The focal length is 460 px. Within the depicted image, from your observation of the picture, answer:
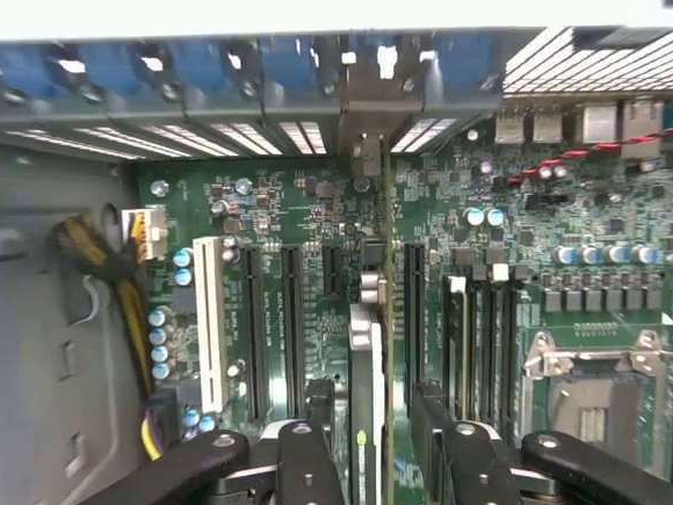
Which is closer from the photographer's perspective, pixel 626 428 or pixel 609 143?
pixel 609 143

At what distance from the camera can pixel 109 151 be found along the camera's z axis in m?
0.179

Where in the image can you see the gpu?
[367,366]

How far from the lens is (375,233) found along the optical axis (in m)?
0.228

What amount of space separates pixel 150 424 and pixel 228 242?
9.2cm

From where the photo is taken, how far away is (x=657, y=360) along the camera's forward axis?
23.2 centimetres

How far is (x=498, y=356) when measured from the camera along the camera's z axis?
233 millimetres

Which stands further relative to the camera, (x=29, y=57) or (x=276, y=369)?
(x=276, y=369)

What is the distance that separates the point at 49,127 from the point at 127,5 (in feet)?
0.226

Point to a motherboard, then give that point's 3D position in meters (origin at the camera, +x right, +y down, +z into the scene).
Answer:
(281, 202), at (-0.027, -0.025, 0.228)

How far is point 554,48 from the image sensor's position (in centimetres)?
12.8

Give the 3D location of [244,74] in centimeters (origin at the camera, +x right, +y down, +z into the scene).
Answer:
(-2.3, -4.5, 11.5)

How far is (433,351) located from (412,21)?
18.6 centimetres

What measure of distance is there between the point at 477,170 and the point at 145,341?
0.607 feet

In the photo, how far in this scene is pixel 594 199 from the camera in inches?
8.87

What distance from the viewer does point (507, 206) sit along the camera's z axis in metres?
0.227

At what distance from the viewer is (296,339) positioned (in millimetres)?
234

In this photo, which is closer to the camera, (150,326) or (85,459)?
(85,459)

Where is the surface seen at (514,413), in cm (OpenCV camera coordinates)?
(9.4, 8.5, 23.6)
